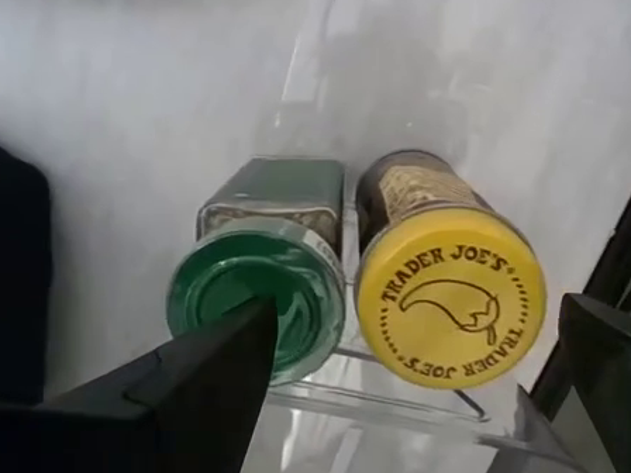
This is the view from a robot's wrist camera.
> How big is the gap between the gripper tips and the yellow-lidded jar at pixel 448,293? Report lengths in centimetres. Leave out the unit.
1
> How big is the gap between the gripper tips and the green jar at pixel 259,268? Report lengths in centimetres. Leave out the unit.
4
